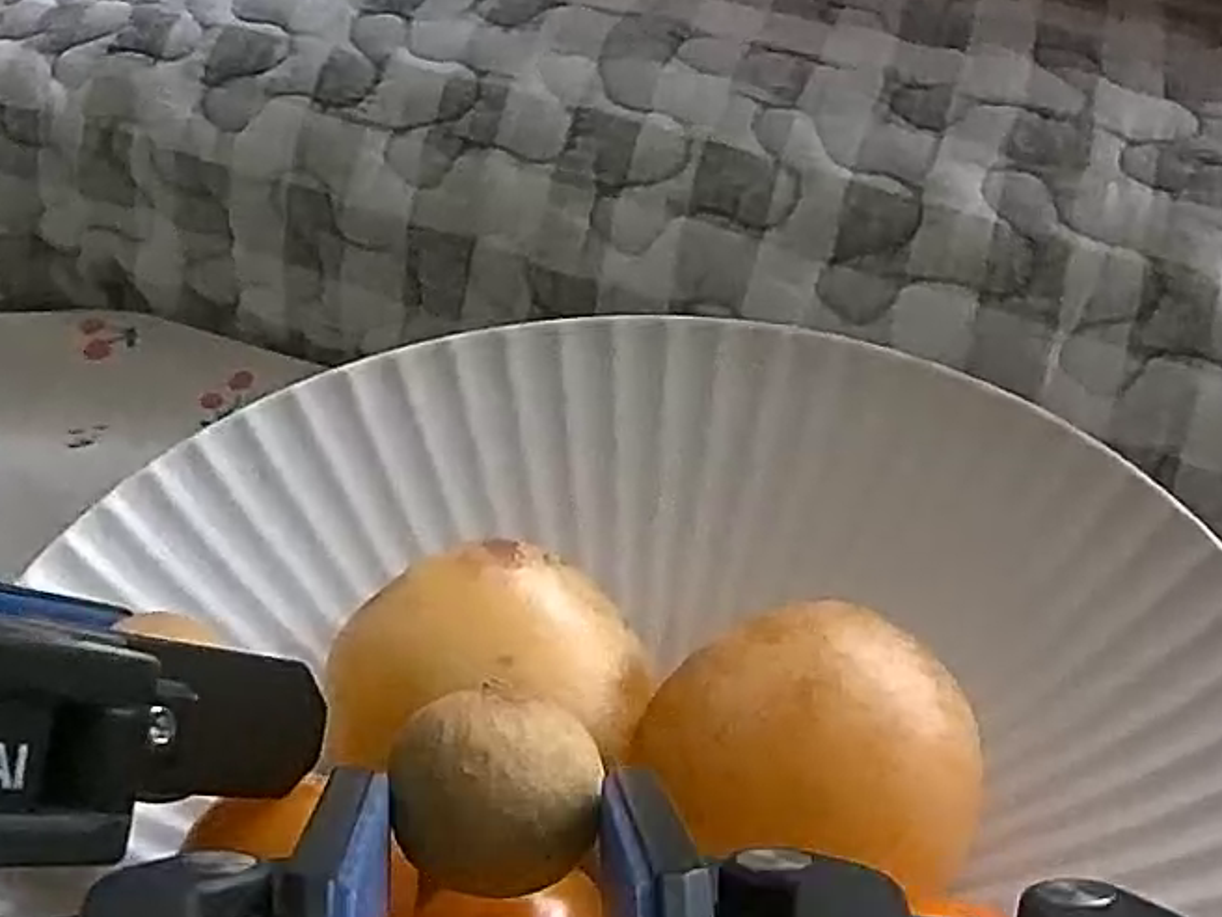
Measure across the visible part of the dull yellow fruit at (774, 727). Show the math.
Actual span ≈ 4.8 cm
Edges: (652, 702), (982, 771)
Apparent span = √((982 − 652)² + (771 − 702)²) = 337 px
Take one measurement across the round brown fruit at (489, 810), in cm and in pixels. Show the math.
Actual span ≈ 2.1 cm
Edges: (477, 897), (506, 694)
Apparent span = √((506 − 477)² + (897 − 694)²) = 205 px
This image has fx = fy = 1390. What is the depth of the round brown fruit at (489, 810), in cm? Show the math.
Depth = focal length × actual span ÷ apparent span = 1390 × 2.1 ÷ 205 = 14.2 cm
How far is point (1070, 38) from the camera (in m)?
0.284
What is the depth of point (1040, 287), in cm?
24.6
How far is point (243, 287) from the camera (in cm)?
31.9
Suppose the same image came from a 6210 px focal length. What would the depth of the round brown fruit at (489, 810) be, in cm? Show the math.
Depth = focal length × actual span ÷ apparent span = 6210 × 2.1 ÷ 205 = 63.6 cm
